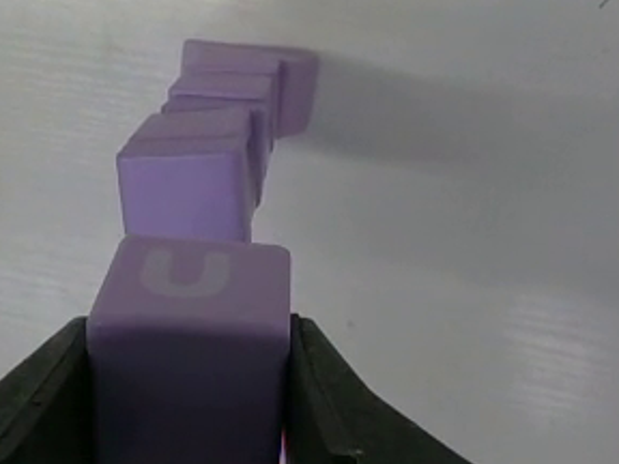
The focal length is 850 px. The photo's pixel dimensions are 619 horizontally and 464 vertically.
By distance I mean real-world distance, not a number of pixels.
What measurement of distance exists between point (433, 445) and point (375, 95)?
0.26m

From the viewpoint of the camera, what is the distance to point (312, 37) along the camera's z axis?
1.078 ft

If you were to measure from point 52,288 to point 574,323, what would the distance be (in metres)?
0.23

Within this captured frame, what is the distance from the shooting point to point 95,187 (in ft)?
1.15

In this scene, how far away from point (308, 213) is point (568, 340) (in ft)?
0.41

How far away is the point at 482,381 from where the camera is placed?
37.7 centimetres

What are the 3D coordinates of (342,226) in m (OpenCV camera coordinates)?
(0.013, -0.002, 0.354)

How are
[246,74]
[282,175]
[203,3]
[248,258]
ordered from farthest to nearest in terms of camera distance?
[282,175] → [203,3] → [246,74] → [248,258]

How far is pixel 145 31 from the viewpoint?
1.075 feet

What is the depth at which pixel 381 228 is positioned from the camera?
35.5cm

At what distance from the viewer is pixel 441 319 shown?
1.206ft

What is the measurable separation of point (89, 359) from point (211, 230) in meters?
0.08

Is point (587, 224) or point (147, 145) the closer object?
point (147, 145)

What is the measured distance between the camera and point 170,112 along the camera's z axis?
23.7 centimetres

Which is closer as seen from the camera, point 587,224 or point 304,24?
point 304,24

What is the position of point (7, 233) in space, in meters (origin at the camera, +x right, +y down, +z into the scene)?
(-0.132, 0.000, 0.357)

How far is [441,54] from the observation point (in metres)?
0.33

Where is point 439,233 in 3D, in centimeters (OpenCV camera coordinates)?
(5.2, 0.0, 35.5)

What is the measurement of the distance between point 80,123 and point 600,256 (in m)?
0.22

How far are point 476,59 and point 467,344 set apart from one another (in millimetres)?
122

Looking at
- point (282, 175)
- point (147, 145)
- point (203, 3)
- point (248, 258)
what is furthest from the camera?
point (282, 175)

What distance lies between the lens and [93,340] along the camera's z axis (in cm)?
12.6

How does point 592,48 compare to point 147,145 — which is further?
point 592,48
